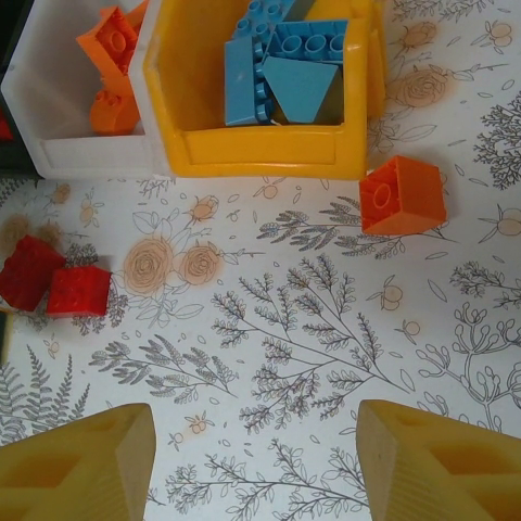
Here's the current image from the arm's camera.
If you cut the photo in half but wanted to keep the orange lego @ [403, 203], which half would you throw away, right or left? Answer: left
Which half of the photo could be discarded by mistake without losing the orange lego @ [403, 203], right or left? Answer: left
